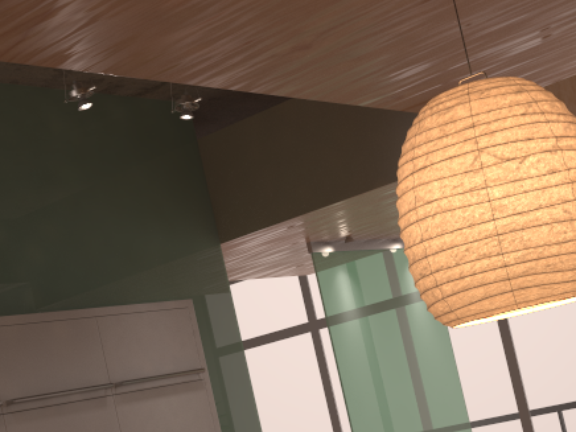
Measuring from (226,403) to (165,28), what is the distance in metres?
2.95

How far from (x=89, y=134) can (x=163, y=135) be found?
51 centimetres

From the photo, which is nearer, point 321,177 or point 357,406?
point 321,177

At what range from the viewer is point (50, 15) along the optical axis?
10.1 ft

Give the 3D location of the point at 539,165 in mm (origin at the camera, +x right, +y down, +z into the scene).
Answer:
(452, -90, 2093)

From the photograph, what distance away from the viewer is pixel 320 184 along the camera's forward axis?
5.81 meters

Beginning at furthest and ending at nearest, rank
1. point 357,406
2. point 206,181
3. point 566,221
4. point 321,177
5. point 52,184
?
point 357,406 > point 206,181 > point 321,177 > point 52,184 > point 566,221

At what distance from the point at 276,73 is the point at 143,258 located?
199cm

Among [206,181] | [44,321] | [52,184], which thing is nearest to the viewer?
[44,321]

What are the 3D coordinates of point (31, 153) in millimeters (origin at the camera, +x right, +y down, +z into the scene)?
(-1160, -274, 5401)

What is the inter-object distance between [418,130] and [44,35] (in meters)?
1.36

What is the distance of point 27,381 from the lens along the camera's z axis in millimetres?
4535

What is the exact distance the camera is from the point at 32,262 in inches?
206

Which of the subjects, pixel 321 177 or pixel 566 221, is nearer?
pixel 566 221

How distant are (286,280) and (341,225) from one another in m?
5.12

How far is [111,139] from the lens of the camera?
582cm

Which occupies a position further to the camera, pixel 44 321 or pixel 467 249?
pixel 44 321

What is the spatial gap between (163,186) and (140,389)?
4.47 ft

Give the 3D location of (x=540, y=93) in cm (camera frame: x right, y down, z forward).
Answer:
(47, -23, 220)

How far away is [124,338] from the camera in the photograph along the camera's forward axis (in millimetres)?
4986

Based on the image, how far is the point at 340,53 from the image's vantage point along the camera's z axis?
3.94 meters

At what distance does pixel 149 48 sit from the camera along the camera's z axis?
3.49 meters

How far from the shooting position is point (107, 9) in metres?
3.13
